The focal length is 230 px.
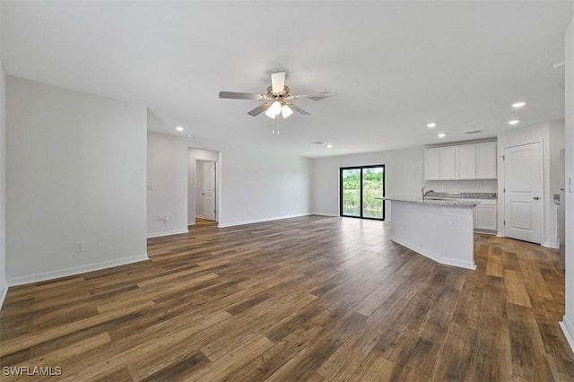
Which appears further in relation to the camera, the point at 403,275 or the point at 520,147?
the point at 520,147

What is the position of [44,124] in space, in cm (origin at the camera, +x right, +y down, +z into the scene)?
(-310, -85, 293)

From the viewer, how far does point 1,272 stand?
249cm

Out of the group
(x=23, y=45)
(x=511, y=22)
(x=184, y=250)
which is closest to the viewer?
(x=511, y=22)

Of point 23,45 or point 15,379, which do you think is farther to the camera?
point 23,45

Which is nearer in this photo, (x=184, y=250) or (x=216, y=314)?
(x=216, y=314)

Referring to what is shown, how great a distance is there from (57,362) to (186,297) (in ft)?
3.42

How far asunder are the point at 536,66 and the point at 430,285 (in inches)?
105

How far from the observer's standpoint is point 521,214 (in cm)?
504

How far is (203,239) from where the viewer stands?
5223 mm

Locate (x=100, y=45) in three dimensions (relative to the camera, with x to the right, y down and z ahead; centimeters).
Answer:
(-172, -135, 212)

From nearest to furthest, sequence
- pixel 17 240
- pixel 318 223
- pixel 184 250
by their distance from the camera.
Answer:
pixel 17 240
pixel 184 250
pixel 318 223

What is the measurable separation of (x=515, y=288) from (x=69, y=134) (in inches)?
235

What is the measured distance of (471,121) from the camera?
4.46 metres

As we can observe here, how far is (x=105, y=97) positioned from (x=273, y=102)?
8.37ft

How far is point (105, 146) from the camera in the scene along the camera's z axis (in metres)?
3.36

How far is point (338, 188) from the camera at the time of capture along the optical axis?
939 centimetres

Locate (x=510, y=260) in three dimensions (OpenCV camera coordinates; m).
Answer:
(3.67, 1.14, 3.76)

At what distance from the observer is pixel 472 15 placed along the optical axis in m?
1.72

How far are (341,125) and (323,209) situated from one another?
557 cm

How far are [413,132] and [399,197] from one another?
5.22ft

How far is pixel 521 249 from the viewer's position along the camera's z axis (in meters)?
4.38

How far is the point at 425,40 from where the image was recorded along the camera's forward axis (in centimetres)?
201
